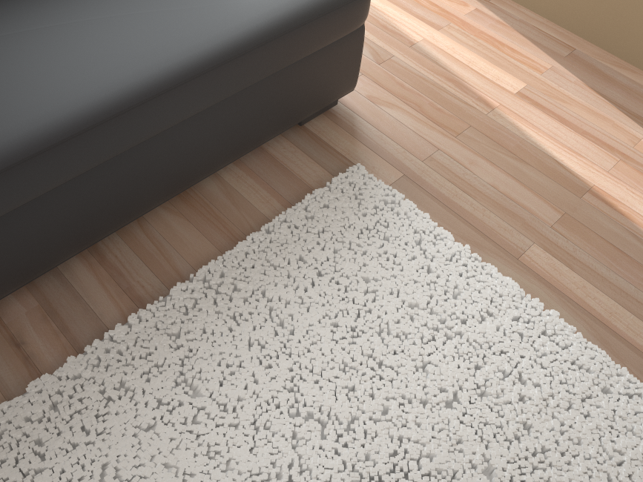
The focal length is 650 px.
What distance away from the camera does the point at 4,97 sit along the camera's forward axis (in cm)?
136

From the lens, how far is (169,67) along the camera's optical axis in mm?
1474

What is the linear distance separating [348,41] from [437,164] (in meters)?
0.47

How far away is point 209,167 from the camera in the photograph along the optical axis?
5.90 ft

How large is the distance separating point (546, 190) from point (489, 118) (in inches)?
13.4

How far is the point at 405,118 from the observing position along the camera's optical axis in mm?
2135

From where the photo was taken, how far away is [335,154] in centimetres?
201

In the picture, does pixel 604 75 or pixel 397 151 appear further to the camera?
pixel 604 75

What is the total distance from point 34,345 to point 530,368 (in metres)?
1.16

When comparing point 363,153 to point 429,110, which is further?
point 429,110

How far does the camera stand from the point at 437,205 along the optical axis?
1916mm

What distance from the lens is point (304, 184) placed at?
1.92 metres

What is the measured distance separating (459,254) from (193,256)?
27.9 inches

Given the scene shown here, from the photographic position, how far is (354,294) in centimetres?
167

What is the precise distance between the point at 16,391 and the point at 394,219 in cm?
102

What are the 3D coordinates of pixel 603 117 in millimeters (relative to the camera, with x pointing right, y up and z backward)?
(971, 425, -2221)

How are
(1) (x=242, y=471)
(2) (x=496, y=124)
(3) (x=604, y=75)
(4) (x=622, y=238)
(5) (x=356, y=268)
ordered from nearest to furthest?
(1) (x=242, y=471), (5) (x=356, y=268), (4) (x=622, y=238), (2) (x=496, y=124), (3) (x=604, y=75)

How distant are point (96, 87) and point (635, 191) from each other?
1596 millimetres

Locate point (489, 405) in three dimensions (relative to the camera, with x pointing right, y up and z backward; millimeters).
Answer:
(381, -371, -1526)

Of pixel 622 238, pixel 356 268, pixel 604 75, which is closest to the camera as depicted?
pixel 356 268

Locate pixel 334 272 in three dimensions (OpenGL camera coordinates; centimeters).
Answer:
(3, -8, -171)

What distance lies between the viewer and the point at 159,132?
1523 millimetres

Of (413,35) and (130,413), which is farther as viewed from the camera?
(413,35)
